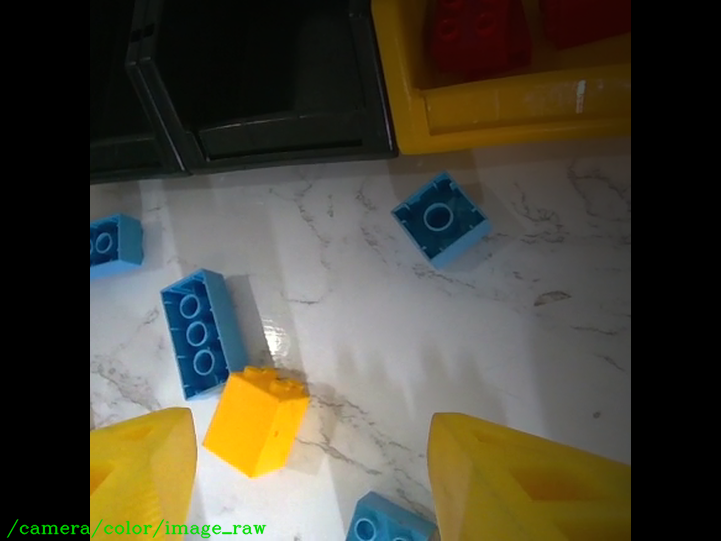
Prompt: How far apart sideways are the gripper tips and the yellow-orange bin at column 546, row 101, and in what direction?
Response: Best guess: 9.2 cm right.

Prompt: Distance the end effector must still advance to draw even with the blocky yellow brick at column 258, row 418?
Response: 10.1 cm.

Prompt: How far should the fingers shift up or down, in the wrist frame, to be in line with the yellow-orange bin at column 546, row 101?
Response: Approximately 4.5 cm up.

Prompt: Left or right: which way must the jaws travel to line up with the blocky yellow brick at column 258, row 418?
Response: From what I can see, left.

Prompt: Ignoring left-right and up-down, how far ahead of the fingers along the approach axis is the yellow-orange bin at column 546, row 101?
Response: 13.1 cm or so.

